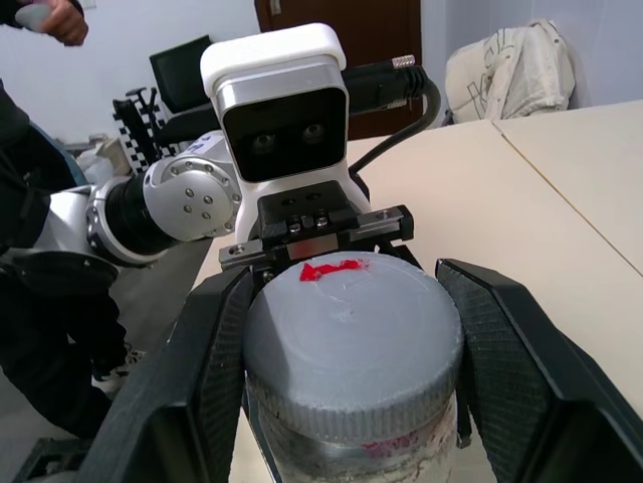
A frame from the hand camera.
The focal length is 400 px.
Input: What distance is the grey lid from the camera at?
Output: 0.077 m
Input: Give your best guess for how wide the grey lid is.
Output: 0.043 m
